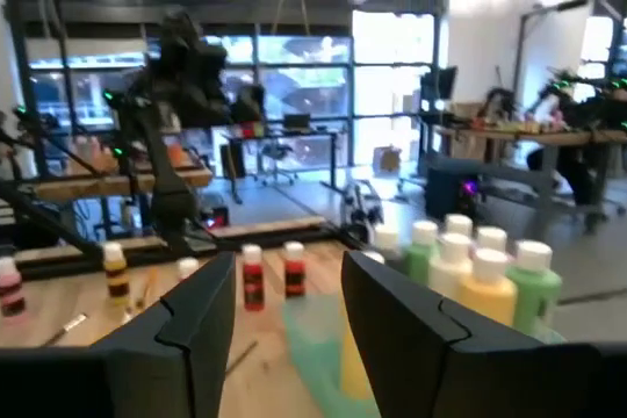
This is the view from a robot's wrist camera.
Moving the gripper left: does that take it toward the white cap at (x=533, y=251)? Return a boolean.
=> False
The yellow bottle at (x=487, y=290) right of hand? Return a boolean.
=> True
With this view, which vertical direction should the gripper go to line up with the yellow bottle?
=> Down
